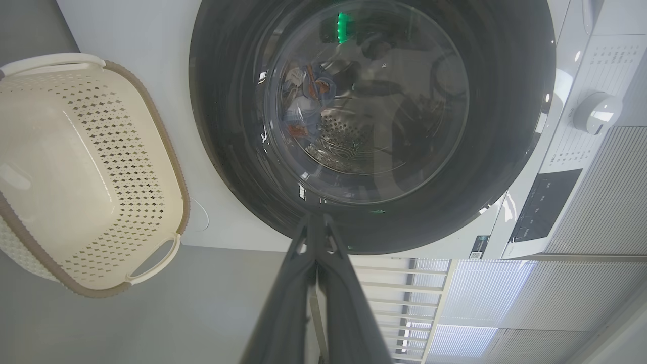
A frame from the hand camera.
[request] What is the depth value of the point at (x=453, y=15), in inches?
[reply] around 10.7 in
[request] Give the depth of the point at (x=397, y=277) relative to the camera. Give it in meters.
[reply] around 1.691 m
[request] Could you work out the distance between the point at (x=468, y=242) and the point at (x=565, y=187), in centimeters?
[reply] around 17.0 cm
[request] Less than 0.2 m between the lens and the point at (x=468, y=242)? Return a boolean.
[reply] false
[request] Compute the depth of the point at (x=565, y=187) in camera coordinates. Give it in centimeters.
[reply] around 36.9 cm
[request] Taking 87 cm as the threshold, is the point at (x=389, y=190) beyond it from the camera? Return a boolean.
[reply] false
